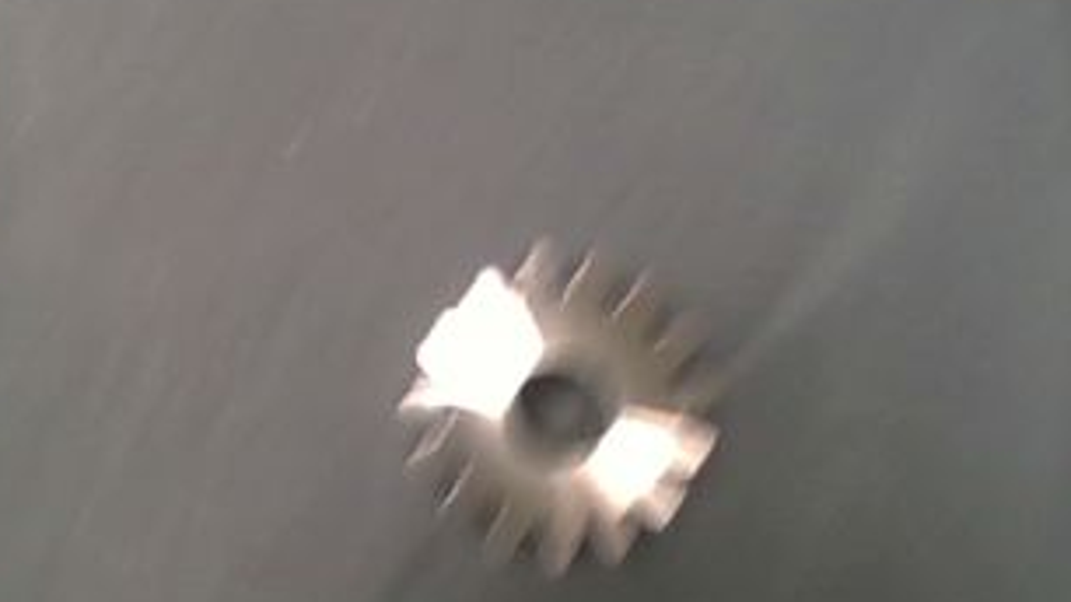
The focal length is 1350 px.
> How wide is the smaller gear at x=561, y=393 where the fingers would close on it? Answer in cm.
5.0
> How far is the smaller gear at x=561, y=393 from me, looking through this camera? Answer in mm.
231
